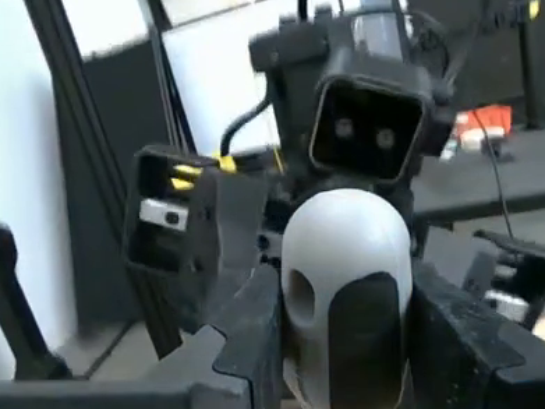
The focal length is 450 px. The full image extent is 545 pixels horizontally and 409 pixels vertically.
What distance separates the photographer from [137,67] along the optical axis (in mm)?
2726

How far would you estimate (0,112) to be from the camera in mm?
2774

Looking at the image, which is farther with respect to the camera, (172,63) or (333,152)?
(172,63)

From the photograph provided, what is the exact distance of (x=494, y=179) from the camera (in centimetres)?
96.9

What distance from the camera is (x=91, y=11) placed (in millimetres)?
3082

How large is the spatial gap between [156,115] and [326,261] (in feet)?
9.17

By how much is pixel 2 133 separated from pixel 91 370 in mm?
1499

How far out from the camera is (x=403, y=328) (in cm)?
8.8

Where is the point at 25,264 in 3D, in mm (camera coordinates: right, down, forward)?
(-1496, 365, 2814)

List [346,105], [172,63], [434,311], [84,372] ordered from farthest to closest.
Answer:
[172,63]
[84,372]
[346,105]
[434,311]

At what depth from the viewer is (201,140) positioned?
309.8 cm

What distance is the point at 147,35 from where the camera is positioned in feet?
9.11

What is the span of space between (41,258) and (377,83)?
3122 millimetres

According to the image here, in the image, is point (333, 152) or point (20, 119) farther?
point (20, 119)

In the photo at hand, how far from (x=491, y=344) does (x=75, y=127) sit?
25.39 inches

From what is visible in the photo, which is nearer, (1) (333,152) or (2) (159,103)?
(1) (333,152)

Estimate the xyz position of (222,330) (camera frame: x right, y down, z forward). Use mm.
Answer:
(-8, 20, 72)

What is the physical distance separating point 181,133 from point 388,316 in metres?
2.99

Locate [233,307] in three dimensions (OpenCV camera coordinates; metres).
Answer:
(-0.007, 0.018, 0.081)

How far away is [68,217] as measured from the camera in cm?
307.4

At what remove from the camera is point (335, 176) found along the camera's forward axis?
0.680ft

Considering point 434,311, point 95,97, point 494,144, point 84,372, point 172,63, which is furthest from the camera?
point 172,63

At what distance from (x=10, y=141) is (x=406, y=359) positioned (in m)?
3.18
